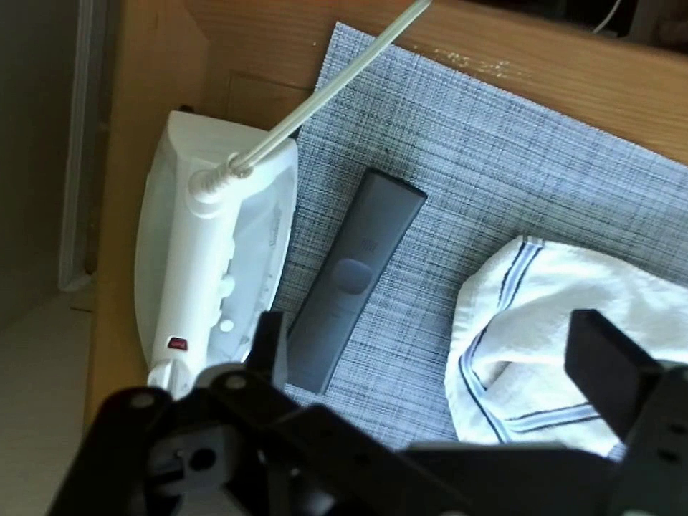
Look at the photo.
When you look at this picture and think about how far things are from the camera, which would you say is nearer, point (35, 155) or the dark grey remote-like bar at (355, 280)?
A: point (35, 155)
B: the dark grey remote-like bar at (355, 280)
B

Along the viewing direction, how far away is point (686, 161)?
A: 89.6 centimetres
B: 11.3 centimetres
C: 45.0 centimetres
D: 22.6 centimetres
C

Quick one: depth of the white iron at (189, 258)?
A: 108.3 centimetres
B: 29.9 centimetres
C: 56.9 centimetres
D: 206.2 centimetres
B

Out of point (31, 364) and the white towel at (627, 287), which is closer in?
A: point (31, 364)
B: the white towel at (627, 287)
B

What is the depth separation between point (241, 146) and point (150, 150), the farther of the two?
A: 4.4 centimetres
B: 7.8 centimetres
B

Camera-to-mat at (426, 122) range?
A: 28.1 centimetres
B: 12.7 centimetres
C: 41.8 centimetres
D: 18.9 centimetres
C

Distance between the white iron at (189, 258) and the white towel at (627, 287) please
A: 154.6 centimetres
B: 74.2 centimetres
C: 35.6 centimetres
C

